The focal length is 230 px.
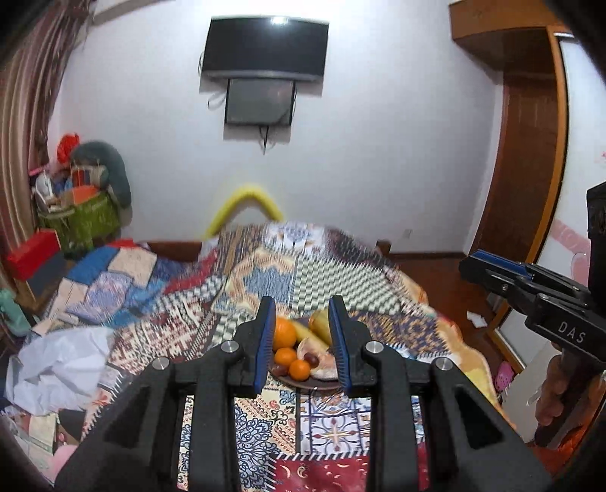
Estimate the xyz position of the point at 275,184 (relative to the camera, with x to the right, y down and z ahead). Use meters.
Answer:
(-0.184, -0.382, 1.457)

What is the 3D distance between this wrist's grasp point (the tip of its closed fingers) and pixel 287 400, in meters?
0.25

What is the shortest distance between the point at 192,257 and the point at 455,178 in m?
2.02

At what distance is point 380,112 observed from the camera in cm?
132.0

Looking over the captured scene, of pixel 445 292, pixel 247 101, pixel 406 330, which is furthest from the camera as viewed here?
pixel 445 292

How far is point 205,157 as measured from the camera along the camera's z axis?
1291 millimetres

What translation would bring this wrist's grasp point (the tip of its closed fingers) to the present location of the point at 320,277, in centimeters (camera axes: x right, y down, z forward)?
(4.3, 5.3, 47.1)

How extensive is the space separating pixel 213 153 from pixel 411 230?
63.87 inches

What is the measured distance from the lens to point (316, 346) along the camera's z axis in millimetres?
351

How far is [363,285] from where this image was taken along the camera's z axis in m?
0.59

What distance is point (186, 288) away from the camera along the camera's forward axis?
548 mm

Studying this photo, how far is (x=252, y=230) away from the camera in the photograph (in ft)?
2.51

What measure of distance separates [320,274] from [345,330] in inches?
20.70

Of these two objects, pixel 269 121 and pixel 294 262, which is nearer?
pixel 294 262

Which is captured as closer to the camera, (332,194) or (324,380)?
(324,380)

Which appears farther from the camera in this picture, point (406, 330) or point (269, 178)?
point (269, 178)

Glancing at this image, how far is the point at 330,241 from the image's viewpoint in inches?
29.16

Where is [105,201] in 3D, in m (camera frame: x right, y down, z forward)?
(-1.292, -0.275, 1.093)

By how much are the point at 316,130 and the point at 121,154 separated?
1.33 meters

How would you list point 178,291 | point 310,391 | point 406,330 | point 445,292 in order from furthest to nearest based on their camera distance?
point 445,292, point 178,291, point 406,330, point 310,391

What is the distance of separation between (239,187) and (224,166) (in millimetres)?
168

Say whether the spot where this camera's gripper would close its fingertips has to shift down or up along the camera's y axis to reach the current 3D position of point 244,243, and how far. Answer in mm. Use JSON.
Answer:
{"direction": "up", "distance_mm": 36}

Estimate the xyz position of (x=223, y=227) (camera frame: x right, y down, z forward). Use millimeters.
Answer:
(-541, -110, 1510)

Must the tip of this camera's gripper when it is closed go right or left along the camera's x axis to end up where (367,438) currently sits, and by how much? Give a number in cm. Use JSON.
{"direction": "right", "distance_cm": 8.6}

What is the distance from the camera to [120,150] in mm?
1113

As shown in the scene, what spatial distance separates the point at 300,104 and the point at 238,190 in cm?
67.4

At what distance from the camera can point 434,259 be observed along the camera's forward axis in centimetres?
200.5
